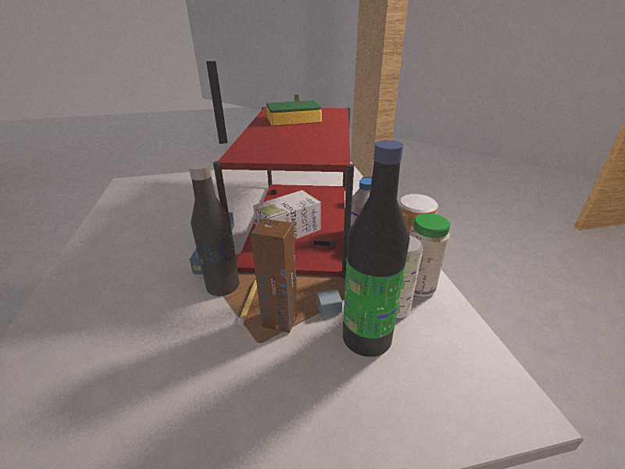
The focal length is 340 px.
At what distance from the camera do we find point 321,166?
0.527 m

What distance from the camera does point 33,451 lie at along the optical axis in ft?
1.281

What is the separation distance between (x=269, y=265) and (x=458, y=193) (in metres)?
2.275

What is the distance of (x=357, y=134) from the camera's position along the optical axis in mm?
2379

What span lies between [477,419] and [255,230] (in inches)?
14.31

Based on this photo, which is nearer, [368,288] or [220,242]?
[368,288]

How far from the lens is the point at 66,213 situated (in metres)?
2.238

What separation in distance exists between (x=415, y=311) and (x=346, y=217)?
194 millimetres

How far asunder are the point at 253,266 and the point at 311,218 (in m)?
0.165

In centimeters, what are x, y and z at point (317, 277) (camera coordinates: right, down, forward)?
(1.0, 8.0, 64.2)

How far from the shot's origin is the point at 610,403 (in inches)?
43.97

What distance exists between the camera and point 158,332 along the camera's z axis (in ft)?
1.756

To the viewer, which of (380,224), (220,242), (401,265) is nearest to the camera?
(380,224)

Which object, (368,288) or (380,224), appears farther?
(368,288)

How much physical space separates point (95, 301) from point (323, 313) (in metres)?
0.400

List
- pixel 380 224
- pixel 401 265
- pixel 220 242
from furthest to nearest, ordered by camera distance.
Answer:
pixel 220 242, pixel 401 265, pixel 380 224

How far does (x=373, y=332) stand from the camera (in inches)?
18.34

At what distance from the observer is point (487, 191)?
8.024 ft

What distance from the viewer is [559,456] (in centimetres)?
98.7

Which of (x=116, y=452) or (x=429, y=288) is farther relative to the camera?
(x=429, y=288)

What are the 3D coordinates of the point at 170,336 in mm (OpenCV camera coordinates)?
(-220, 158, 529)

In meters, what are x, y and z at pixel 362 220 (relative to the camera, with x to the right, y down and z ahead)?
(0.058, -0.017, 0.401)

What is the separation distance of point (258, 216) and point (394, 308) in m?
0.364
